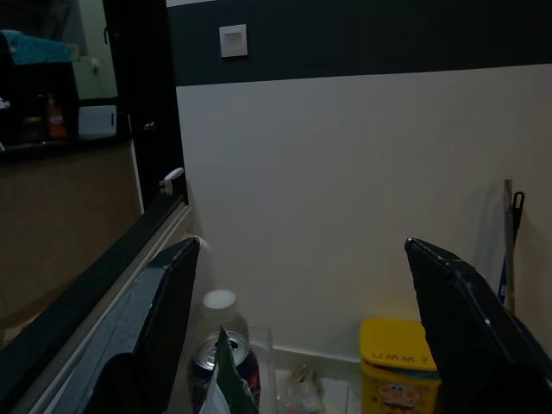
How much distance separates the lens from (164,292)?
0.255ft

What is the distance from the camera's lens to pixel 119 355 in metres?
0.064

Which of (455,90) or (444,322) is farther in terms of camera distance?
(455,90)

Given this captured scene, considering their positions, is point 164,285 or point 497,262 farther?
point 497,262

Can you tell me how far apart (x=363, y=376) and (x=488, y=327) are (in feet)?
3.337

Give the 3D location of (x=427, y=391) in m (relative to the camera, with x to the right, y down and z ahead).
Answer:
(0.404, 0.489, 0.914)

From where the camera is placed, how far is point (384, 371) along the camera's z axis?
92.6 cm

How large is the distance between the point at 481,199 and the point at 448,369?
3.164 ft

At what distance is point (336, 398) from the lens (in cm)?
109.6

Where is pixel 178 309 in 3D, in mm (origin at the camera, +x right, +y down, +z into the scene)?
(-25, 26, 87)

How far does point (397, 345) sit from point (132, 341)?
3.399 ft

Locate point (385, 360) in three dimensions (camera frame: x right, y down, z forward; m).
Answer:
(0.295, 0.408, 0.924)

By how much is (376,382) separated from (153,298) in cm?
102.7

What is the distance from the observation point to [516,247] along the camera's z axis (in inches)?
36.01

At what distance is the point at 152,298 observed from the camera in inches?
2.94

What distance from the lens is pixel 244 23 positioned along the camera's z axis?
960 mm

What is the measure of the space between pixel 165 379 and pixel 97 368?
20 mm

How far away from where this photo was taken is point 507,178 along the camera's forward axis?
2.870ft

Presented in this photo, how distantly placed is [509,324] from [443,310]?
0.056 feet

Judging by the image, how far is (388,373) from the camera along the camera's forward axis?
3.036 ft

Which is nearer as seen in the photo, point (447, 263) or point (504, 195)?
point (447, 263)
